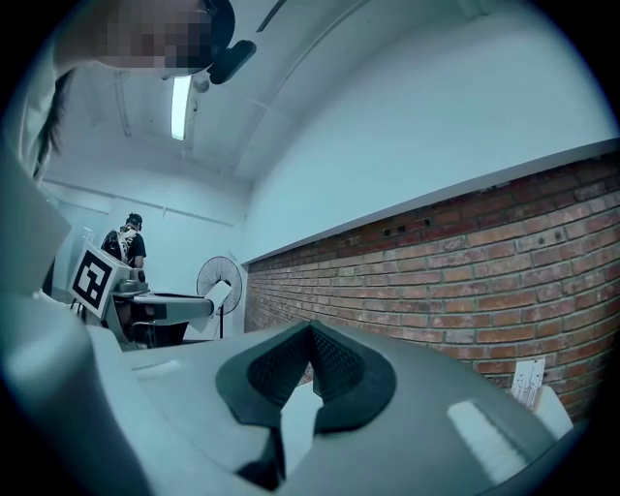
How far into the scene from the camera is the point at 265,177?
2243mm

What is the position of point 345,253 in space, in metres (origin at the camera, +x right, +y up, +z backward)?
(0.226, -0.038, -0.908)

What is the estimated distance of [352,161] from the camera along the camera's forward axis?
2.638 feet

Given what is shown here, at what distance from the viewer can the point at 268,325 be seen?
1.54 meters

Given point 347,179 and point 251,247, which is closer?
point 347,179

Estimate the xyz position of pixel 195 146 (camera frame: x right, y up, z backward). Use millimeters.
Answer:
(-2087, 1839, -1952)

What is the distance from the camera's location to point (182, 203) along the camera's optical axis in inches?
82.88

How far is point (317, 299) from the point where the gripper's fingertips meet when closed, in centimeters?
97.1

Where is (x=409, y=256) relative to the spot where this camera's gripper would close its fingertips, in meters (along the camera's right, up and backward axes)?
(0.466, 0.012, -0.493)

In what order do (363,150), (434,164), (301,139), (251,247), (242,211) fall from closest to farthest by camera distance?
(434,164) → (363,150) → (301,139) → (251,247) → (242,211)

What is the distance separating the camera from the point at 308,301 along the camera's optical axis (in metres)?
1.09

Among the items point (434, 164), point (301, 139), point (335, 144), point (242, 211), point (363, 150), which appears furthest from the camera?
point (242, 211)

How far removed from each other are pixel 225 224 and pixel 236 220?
0.795 ft

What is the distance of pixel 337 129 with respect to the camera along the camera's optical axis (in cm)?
98.3

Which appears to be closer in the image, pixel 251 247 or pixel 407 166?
pixel 407 166

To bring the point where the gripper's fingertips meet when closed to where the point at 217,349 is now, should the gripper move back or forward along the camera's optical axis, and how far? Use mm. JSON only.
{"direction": "back", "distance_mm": 47}

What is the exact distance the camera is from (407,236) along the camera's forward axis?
0.62m

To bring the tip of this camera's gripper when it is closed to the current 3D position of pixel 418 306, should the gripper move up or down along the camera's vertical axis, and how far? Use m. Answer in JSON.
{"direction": "down", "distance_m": 0.201}

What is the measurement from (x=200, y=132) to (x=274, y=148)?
1.33 m

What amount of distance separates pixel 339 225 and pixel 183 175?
10.407 feet

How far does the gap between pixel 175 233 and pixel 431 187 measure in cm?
316.0

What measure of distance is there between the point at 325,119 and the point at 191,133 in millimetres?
2290

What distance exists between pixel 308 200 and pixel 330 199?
0.25 metres

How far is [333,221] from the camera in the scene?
84.1 centimetres

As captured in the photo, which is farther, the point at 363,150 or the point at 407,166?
the point at 363,150

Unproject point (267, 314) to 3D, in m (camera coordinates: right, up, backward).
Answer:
(-0.490, -0.788, -1.601)

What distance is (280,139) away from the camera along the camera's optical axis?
1.95m
